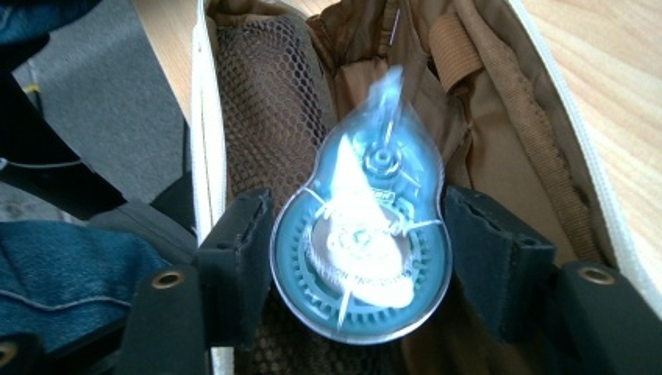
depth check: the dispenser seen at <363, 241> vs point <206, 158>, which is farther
point <206, 158>
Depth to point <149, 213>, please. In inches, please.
approximately 11.0 inches
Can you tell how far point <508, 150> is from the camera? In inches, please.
approximately 4.2 inches
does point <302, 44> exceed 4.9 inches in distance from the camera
yes
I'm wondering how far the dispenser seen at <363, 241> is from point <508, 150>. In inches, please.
approximately 2.3 inches
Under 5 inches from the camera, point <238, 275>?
yes
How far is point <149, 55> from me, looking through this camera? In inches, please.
approximately 47.0 inches
